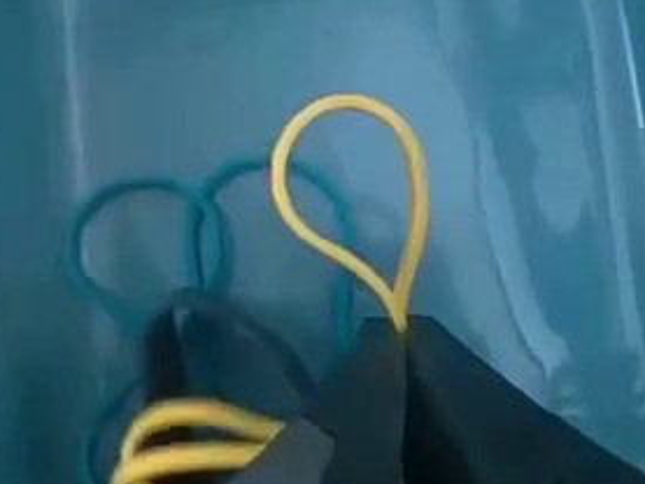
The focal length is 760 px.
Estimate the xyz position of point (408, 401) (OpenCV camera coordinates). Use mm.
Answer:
(10, 18, 87)

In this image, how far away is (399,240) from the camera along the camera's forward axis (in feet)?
0.463

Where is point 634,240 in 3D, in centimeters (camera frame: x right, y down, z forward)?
(5.7, 0.0, 13.7)

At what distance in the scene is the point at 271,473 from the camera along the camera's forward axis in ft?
0.208

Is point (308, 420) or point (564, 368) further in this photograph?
point (564, 368)

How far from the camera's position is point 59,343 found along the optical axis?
5.57 inches

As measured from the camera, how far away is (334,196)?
0.143 m

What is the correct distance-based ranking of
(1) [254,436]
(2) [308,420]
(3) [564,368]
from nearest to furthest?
(2) [308,420] → (1) [254,436] → (3) [564,368]

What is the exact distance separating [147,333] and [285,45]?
0.199 ft

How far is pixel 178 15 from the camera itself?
0.486 feet

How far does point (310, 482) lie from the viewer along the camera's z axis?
0.204 feet

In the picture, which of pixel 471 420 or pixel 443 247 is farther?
pixel 443 247

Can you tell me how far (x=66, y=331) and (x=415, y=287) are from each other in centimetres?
6.6

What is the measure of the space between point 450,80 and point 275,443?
0.306ft

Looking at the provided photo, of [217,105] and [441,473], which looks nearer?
[441,473]

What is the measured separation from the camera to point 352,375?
0.281 ft

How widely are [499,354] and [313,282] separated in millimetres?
37

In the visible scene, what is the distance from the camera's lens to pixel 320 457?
0.219 ft

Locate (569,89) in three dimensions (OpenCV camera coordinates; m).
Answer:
(0.046, -0.028, 0.141)

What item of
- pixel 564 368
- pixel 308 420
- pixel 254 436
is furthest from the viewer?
pixel 564 368

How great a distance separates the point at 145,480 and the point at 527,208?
8.2 centimetres

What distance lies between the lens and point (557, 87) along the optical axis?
0.464 ft

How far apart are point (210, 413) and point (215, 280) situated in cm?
3.4
